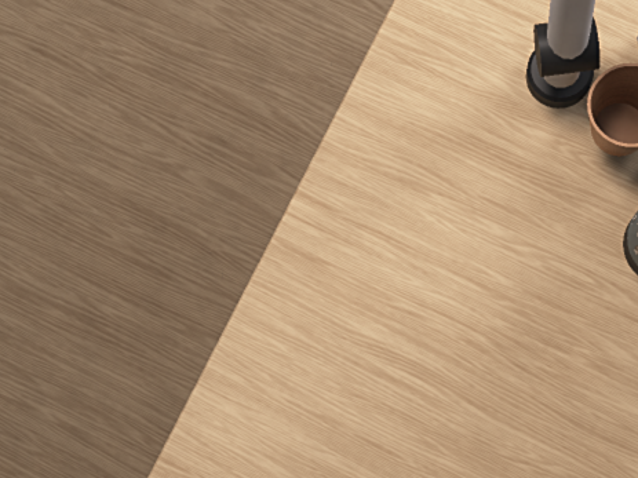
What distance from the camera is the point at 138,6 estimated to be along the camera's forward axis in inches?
93.57

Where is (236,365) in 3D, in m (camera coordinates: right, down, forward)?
(-0.088, 0.134, 1.506)

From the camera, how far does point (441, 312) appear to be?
4.899ft

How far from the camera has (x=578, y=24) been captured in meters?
1.31

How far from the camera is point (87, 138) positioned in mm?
2350

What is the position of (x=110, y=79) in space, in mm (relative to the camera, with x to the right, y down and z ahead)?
(-345, -265, 2362)

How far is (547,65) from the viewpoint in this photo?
4.554 ft

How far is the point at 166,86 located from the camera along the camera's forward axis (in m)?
2.35

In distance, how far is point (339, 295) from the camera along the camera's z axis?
1.51m

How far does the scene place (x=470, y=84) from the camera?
1.53 metres

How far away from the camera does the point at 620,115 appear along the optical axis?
150.2 cm
